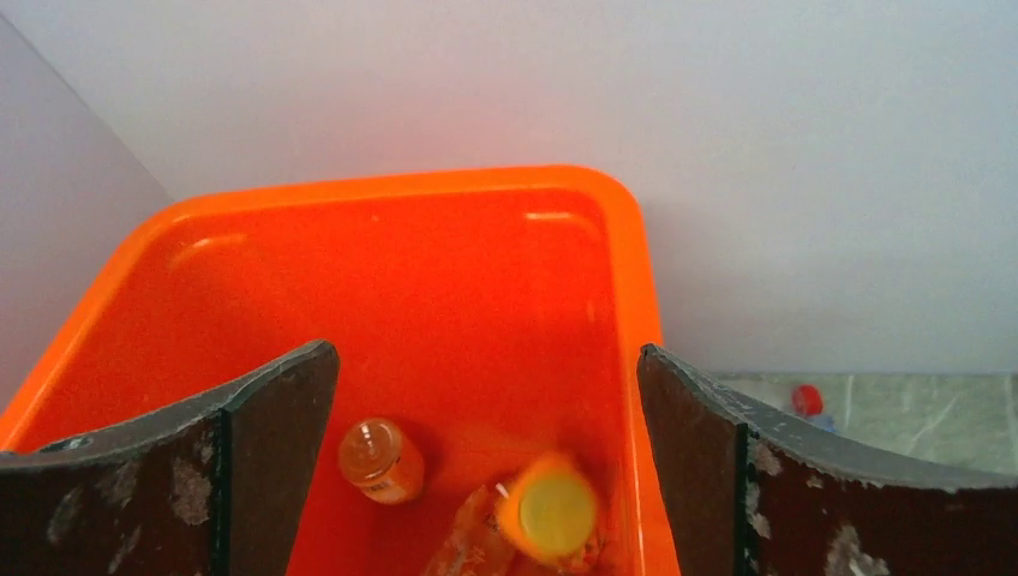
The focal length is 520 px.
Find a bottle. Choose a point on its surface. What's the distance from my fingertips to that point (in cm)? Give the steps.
Where the fingertips would meet: pixel (486, 352), depth ≈ 14.9 cm
Bottle: pixel (379, 455), depth ≈ 47.0 cm
Forward = object depth - fingertip depth = 47.0 - 14.9 = 32.1 cm
Right of the fingertips ≈ -11.0 cm
Down from the fingertips ≈ 13.2 cm
Straight-line distance = √(forward² + right² + down²) = √(32.1² + (-11.0)² + 13.2²) = 36.4 cm
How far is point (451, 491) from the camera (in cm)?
51.5
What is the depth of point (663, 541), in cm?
16.9
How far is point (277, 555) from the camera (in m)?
0.112
